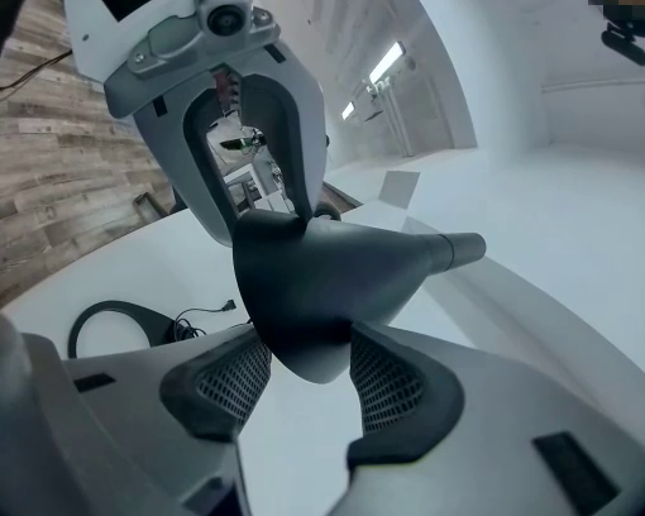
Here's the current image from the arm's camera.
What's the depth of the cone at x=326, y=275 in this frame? 11.6 cm
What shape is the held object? It is roughly a cone with a narrow cylindrical tip.
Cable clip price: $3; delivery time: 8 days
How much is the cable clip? $3
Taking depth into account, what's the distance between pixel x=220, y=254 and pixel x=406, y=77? 334.3 cm
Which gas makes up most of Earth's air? Nitrogen
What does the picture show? Two robotic grippers hold a dark object between them above a white surface.
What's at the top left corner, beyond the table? A wood-look floor
